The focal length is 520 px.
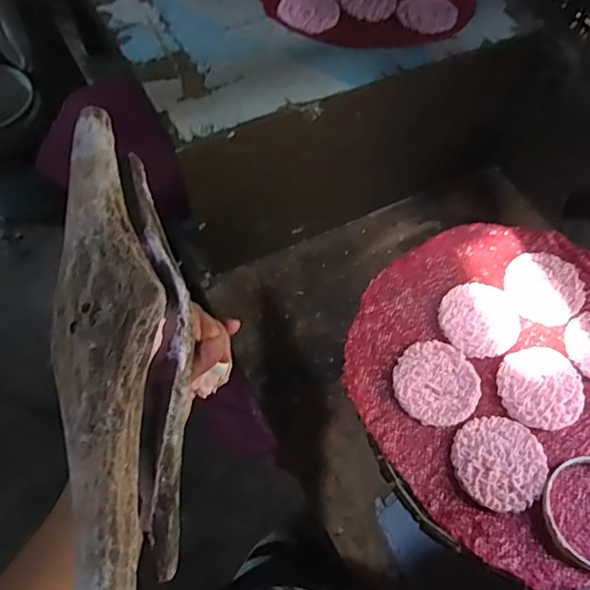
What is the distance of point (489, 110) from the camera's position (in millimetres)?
766

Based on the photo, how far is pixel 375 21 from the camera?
70.7 cm

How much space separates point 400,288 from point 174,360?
0.271m

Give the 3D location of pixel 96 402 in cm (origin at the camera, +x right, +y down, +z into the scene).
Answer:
(-9.4, 5.3, 25.7)

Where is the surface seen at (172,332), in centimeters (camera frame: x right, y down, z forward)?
(-6.7, 2.2, 29.9)

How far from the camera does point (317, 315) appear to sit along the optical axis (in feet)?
2.424

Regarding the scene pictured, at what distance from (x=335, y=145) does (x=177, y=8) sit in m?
0.278

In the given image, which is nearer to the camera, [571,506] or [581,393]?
[571,506]

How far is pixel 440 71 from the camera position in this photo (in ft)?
2.201

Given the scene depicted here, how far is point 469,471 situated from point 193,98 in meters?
0.504

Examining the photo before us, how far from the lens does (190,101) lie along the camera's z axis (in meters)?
0.630

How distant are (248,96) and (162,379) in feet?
1.423

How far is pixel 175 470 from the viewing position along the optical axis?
0.886 feet

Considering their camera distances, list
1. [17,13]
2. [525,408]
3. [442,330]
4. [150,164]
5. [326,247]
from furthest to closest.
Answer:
[17,13] > [150,164] > [326,247] > [442,330] > [525,408]

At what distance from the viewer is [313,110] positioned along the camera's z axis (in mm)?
627

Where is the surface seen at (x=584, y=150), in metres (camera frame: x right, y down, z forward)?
(0.445, -0.219, 0.763)

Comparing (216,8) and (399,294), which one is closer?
(399,294)

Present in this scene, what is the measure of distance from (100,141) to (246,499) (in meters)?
1.118

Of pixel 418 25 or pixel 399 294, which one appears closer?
pixel 399 294

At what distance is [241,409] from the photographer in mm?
1356

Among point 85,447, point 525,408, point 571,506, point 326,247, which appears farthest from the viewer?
point 326,247

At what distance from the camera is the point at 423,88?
0.681 m

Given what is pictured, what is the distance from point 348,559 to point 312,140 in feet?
1.638
